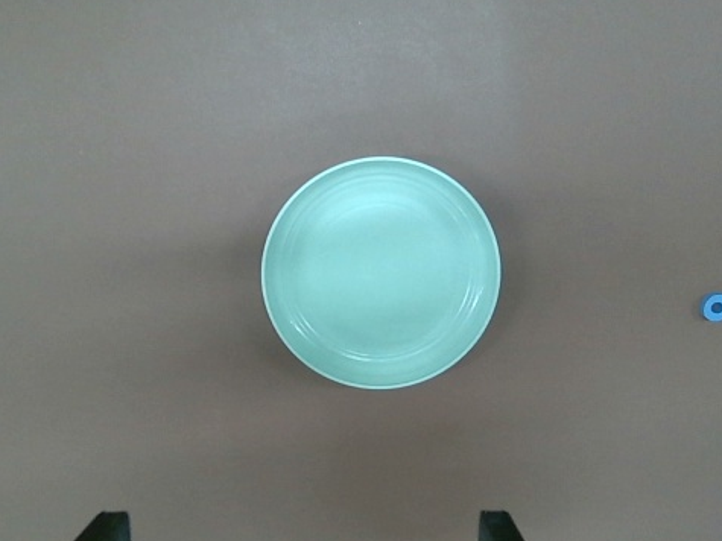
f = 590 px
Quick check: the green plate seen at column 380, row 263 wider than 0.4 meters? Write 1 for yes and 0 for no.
0

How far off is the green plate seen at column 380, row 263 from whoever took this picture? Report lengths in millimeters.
507 millimeters

